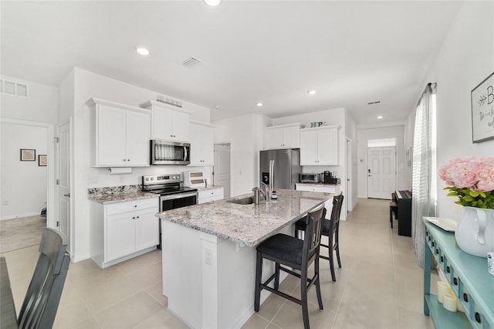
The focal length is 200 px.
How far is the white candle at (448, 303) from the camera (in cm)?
160.9
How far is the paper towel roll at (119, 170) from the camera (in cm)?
325.0
